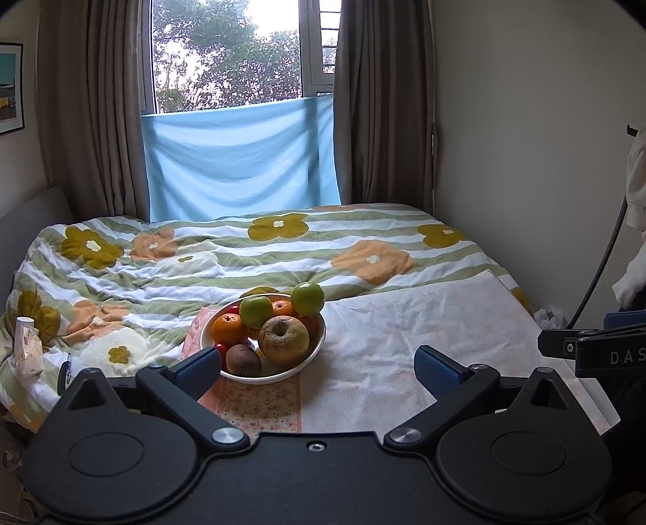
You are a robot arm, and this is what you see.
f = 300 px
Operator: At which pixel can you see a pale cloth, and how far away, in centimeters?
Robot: <404, 339>, 47.5 cm
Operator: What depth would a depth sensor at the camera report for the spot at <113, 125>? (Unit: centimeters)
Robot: 114.2
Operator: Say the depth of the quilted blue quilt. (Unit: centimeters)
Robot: Quilted blue quilt not visible.
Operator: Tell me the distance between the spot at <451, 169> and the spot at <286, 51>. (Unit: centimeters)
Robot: 111.8
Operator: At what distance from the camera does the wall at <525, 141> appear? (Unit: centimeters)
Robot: 84.9
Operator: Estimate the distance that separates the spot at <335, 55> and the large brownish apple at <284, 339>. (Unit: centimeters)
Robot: 148.8
